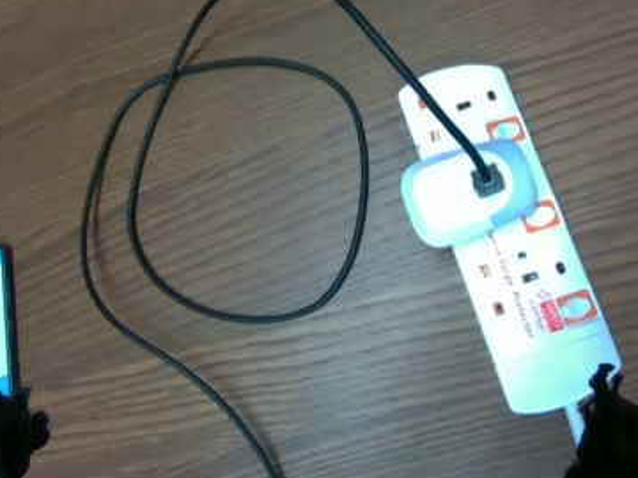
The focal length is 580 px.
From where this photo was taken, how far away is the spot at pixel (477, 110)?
13 in.
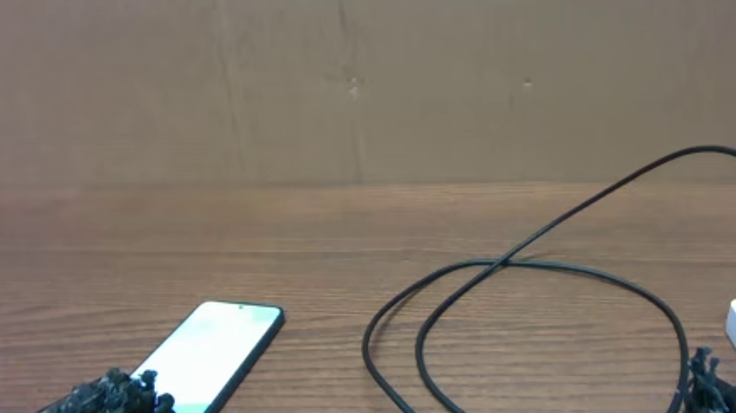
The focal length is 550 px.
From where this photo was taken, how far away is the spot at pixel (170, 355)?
16 in.
